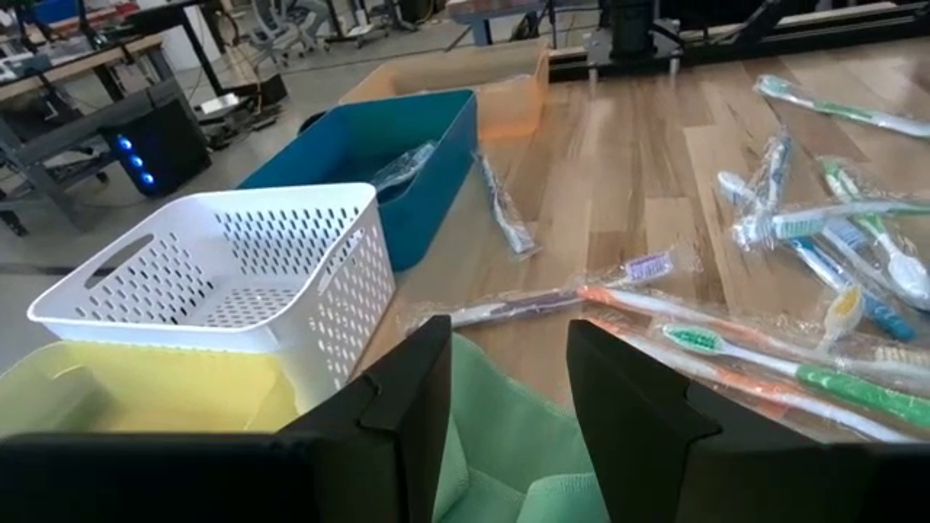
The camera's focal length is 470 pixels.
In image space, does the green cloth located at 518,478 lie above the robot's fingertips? no
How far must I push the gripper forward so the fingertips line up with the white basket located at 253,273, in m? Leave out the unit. 0.289
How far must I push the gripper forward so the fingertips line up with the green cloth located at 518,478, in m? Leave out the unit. 0.084
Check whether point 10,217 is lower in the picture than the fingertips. no
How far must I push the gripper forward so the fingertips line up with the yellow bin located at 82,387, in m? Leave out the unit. 0.150
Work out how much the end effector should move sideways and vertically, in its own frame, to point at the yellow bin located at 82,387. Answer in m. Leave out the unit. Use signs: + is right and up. (-0.252, -0.115)
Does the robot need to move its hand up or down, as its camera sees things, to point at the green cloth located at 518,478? down
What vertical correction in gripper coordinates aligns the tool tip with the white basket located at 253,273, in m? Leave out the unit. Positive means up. -0.092
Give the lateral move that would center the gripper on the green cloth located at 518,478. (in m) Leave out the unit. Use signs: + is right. +0.014
